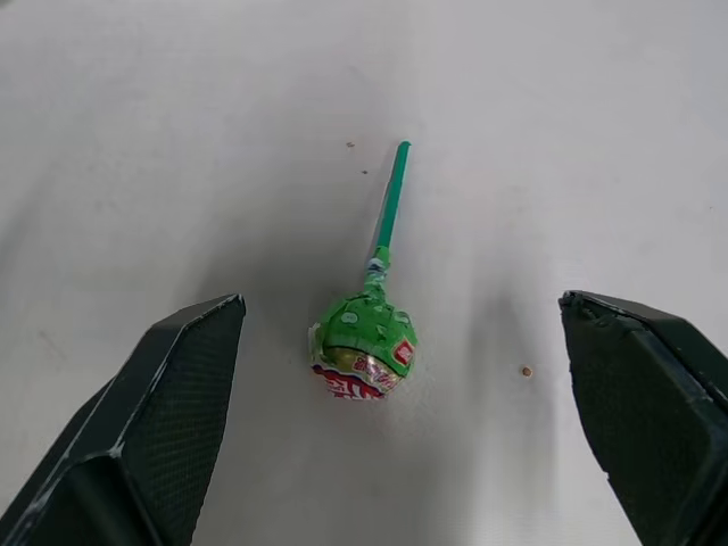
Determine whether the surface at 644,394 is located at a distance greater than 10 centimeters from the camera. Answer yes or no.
no
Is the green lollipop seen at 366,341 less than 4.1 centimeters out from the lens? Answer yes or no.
no
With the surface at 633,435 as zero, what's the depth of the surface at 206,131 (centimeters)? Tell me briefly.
Just about 7.7 centimeters.
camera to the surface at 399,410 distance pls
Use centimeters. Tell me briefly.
Somewhere near 11.0 centimeters.
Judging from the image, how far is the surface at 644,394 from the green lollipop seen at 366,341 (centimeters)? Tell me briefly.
Estimated: 5.2 centimeters.
